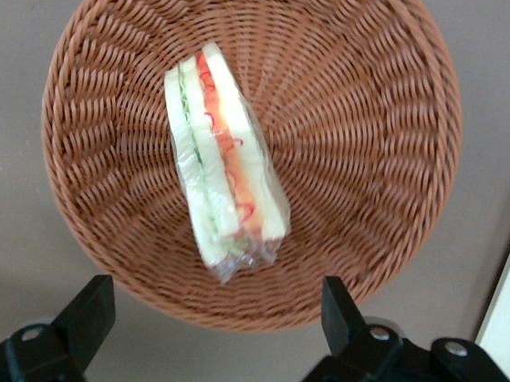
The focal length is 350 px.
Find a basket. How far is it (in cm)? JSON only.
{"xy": [334, 49], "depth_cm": 26.9}
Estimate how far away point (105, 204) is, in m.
0.283
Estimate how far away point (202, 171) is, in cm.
20.5
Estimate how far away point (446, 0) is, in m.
0.272
